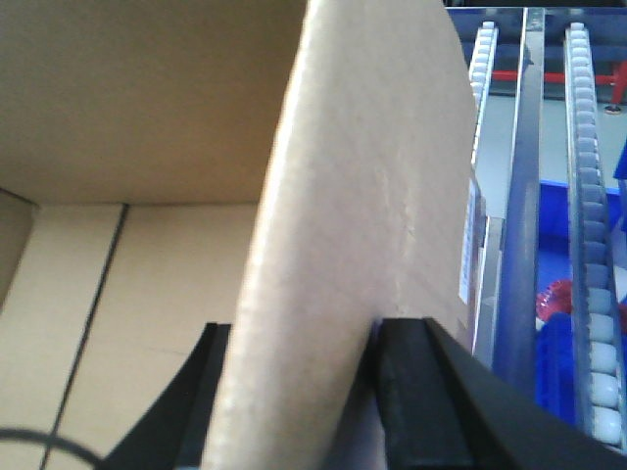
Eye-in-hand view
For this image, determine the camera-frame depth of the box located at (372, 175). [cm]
11.1 centimeters
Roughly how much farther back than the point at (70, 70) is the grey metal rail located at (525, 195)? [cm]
36.5 centimeters
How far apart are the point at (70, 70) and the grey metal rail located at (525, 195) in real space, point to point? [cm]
52.1 centimeters
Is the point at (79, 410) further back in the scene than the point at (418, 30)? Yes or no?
yes
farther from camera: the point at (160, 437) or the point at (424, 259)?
the point at (424, 259)
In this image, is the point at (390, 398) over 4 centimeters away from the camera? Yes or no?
yes
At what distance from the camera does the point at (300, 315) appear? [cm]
7.9 centimeters
